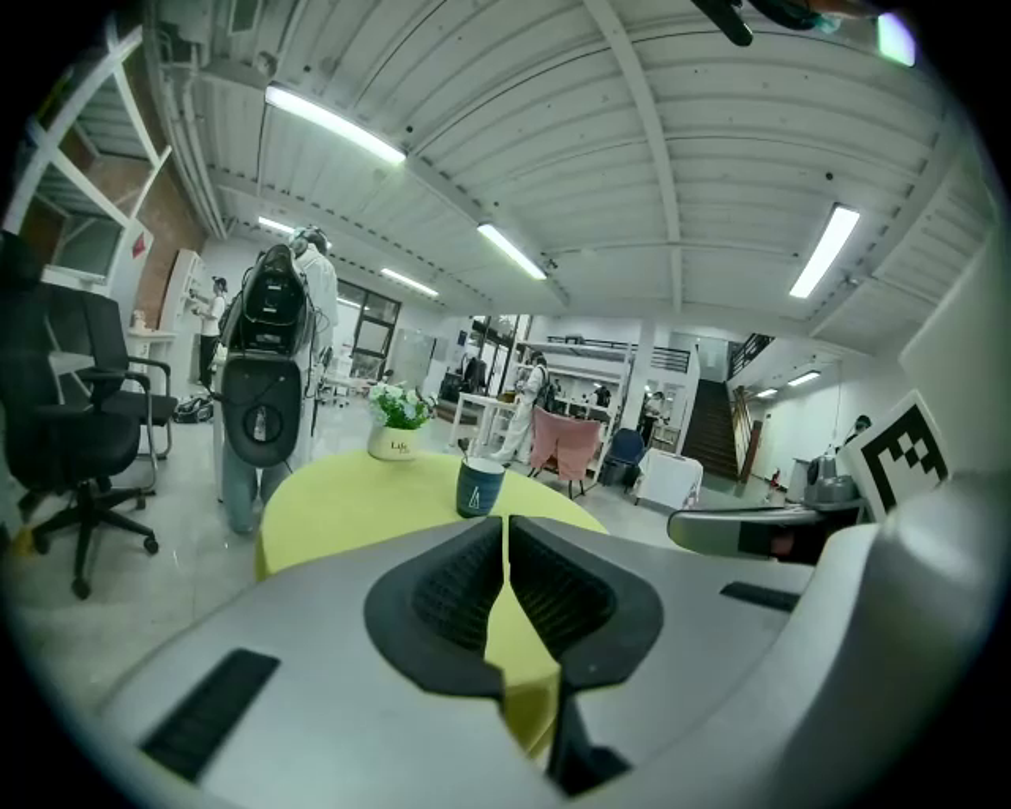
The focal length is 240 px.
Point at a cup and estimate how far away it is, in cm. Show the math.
Location: (477, 489)
Endpoints: (456, 484), (500, 492)
Size in the image = sqrt((500 - 456)^2 + (492 - 484)^2) = 45 px
Physical size ≈ 7.5 cm
Distance = focal length * physical size / size in the image = 240 * 7.5 / 45 = 40.0 cm
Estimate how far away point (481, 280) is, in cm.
444.4
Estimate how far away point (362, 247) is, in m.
3.395
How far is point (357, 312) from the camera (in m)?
4.350
